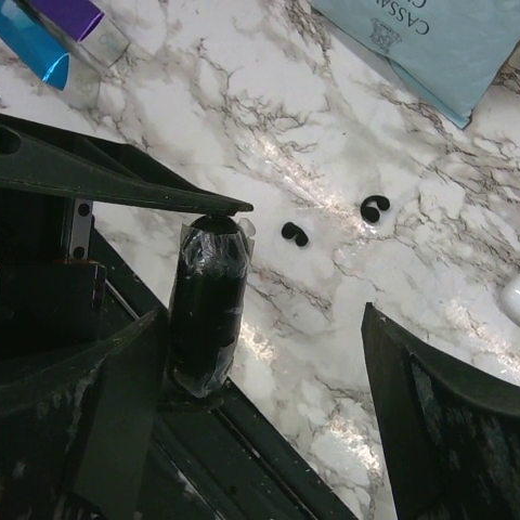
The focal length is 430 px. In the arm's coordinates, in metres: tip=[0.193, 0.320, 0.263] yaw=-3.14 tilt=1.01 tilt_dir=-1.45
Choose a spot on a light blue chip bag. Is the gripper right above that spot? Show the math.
Light blue chip bag: at (446, 46)
Spot straight below the gripper: (326, 317)
Gap right in the image ≈ 0.104 m
Gap up in the image ≈ 0.206 m
Image right, in the arm's axes = (cos(yaw), sin(yaw)) = (cos(-3.14), sin(-3.14)) = (-1.000, -0.002)
Image up, in the arm's axes = (-sin(yaw), cos(yaw)) = (0.002, -1.000)
Move = gap right * image right + gap up * image up = 0.104 * (-1.000, -0.002) + 0.206 * (0.002, -1.000) = (-0.104, -0.206) m
New position = tip + move = (0.193, 0.320) + (-0.104, -0.206) = (0.089, 0.114) m
Distance to move = sqrt((-0.104)^2 + (-0.206)^2) = 0.231 m
Lined up (within 0.02 m)? 0.231 >= 0.02, so no
